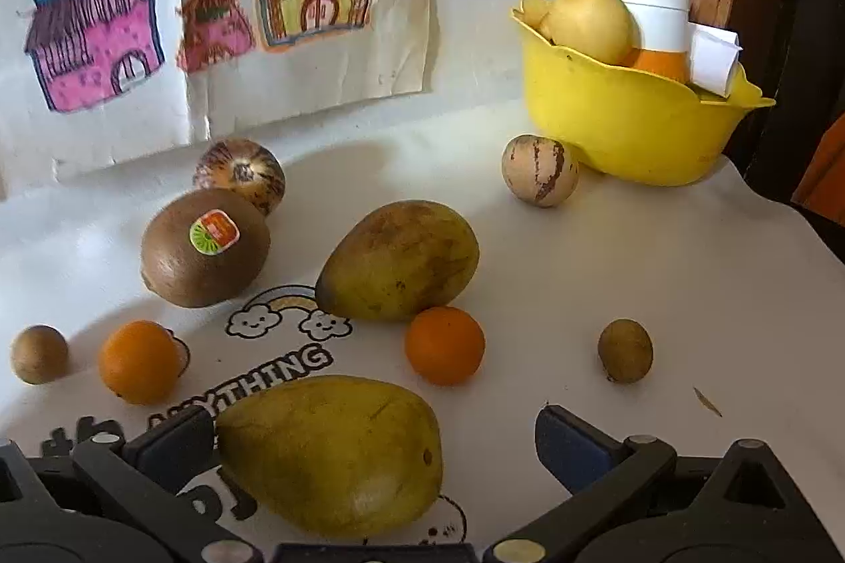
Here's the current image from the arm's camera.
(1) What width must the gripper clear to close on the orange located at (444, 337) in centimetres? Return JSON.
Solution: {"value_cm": 3.3}
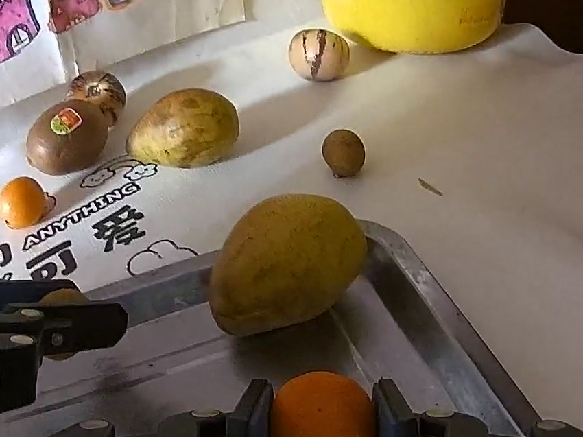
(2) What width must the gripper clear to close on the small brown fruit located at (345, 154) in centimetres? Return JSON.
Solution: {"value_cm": 2.5}
